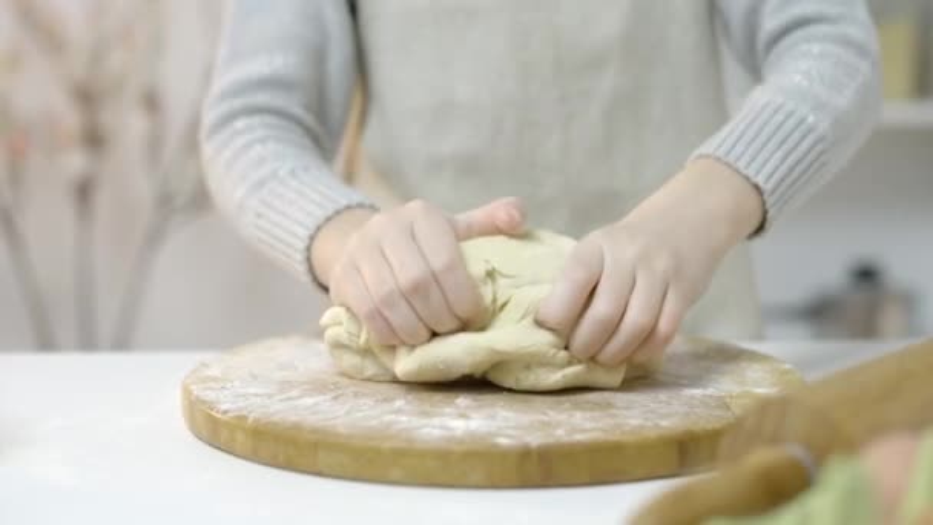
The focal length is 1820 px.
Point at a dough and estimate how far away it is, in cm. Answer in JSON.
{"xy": [490, 341], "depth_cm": 105.9}
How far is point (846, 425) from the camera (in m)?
0.732
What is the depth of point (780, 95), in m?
1.182
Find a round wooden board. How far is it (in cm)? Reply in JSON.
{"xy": [473, 421], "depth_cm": 98.5}
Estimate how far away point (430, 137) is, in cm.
138.1
